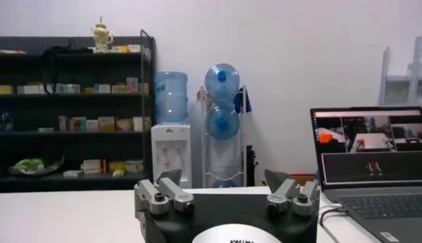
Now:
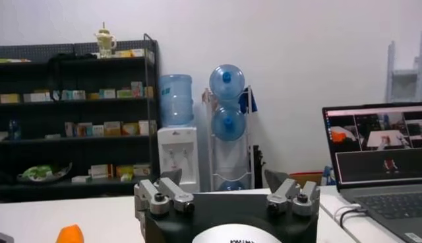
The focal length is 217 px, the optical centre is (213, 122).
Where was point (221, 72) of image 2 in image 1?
[216, 71]
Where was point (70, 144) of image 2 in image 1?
[63, 138]
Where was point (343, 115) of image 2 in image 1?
[330, 116]
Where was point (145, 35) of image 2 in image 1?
[142, 31]
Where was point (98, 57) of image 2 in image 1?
[94, 52]
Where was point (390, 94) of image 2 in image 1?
[383, 99]
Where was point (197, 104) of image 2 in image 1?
[192, 102]
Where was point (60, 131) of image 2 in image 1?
[54, 124]
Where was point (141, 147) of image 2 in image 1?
[134, 143]
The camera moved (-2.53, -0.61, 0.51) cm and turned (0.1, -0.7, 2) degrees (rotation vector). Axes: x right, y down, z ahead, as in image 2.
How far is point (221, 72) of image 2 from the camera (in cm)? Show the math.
In image 1: (216, 71)
Lens distortion: small
With the camera's turn undone = (216, 71) rotated by (-0.1, 0.7, -2) degrees = (217, 71)
Disparity in x = 217 - 221 = -4 px, too small to triangulate
Depth ≈ 156.3 cm
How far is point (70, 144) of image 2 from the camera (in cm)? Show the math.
In image 1: (63, 138)
Lens distortion: small
With the camera's turn undone = (63, 138) rotated by (-0.1, 0.7, -2) degrees = (68, 143)
Disparity in x = 68 - 70 = -2 px, too small to triangulate
Depth ≈ 199.5 cm
